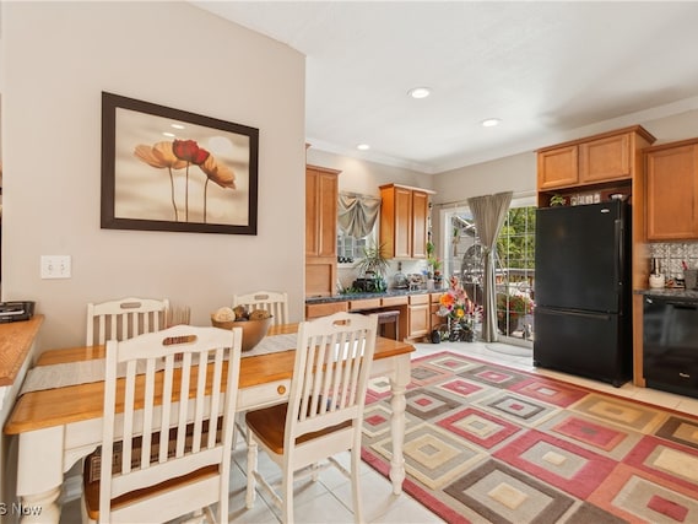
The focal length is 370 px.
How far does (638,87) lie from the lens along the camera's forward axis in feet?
10.7

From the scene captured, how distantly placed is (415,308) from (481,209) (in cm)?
181

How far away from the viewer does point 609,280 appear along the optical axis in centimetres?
346

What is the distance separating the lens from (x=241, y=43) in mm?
2514

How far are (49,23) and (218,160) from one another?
1011 mm

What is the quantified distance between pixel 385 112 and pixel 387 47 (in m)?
1.24

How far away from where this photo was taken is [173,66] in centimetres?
228

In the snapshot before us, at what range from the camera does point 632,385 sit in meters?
3.48

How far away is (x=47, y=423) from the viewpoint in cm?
109

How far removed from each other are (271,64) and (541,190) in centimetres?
323

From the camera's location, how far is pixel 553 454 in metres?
2.30

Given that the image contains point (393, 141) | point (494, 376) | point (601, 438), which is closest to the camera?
point (601, 438)

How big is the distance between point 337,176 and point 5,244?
3.46 m

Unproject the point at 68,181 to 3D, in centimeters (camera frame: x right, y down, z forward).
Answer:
(-148, -43, 201)

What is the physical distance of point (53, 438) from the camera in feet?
3.66

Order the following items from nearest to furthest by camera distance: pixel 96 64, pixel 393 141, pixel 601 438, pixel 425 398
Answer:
pixel 96 64 < pixel 601 438 < pixel 425 398 < pixel 393 141

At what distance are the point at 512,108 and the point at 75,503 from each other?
464cm

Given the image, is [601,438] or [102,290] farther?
[601,438]

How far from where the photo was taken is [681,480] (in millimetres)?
1985

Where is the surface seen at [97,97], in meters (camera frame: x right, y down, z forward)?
(-1.37, -0.90, 2.07)

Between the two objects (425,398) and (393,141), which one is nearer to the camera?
(425,398)

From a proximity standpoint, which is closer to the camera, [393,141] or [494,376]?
[494,376]

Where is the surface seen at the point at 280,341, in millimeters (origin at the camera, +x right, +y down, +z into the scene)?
(-376, 442, 2043)
